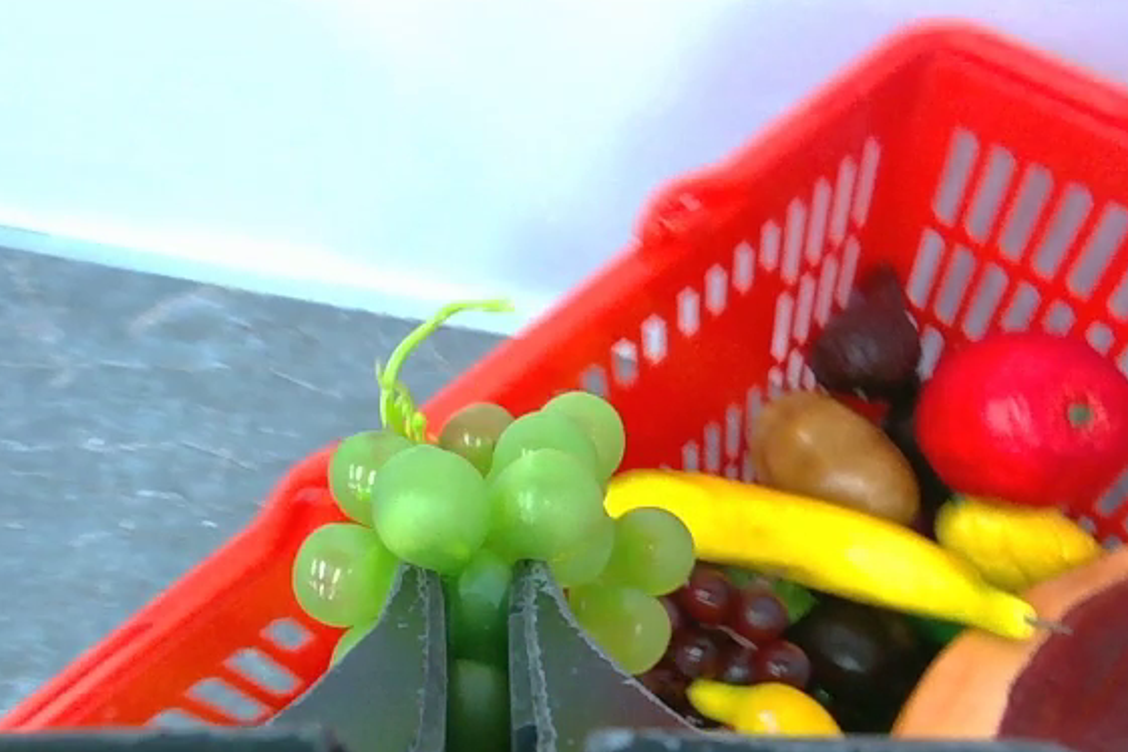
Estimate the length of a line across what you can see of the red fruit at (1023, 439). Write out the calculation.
Real size ≈ 6.9 cm
Endpoints: (1014, 506), (1039, 333)
Size in pixels = √((1039 − 1014)² + (506 − 333)²) = 175 px
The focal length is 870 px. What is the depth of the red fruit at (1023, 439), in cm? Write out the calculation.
Depth = focal length × real size ÷ size in pixels = 870 × 6.9 ÷ 175 = 34.3 cm
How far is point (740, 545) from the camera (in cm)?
35.0
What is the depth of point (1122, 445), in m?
0.330
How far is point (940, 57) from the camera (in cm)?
33.2
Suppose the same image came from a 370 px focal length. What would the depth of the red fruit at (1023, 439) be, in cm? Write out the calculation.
Depth = focal length × real size ÷ size in pixels = 370 × 6.9 ÷ 175 = 14.6 cm
